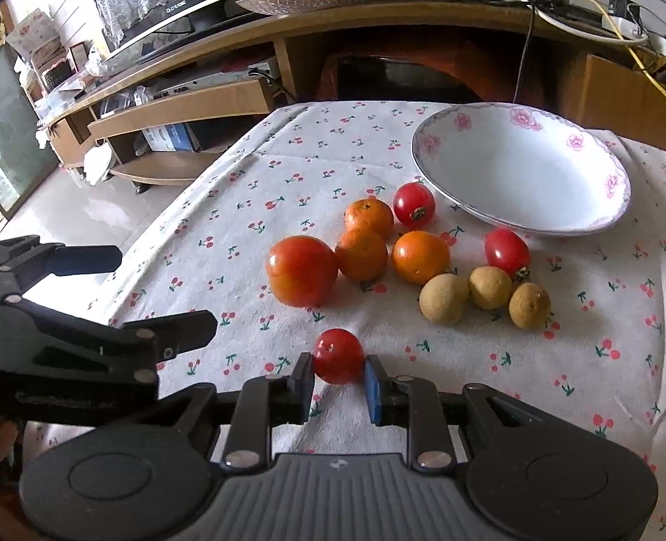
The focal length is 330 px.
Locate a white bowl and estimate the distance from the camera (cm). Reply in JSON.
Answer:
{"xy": [521, 171], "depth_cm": 23.5}

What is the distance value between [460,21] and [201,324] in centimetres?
41.1

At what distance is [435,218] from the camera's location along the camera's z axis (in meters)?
0.229

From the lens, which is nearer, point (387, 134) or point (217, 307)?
point (217, 307)

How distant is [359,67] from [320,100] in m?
0.084

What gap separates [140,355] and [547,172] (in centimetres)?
30.5

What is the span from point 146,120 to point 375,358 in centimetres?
70.6

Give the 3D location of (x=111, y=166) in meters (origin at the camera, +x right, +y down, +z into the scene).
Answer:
(-0.735, -0.355, 0.860)

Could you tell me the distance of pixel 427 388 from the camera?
88 mm

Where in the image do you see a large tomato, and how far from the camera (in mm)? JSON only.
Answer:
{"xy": [301, 271], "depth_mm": 181}

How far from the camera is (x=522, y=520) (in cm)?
3.3

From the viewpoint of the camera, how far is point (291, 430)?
0.157 m

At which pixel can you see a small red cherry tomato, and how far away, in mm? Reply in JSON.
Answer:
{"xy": [338, 356], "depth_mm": 138}

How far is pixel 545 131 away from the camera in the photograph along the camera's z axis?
0.801ft

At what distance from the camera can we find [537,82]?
1.308 ft

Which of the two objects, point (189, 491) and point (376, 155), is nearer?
point (189, 491)

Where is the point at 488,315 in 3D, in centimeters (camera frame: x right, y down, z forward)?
(9.1, 2.5, 17.3)

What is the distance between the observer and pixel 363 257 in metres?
0.194

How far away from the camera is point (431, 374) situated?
161 mm

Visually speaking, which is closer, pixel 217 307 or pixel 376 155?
pixel 217 307
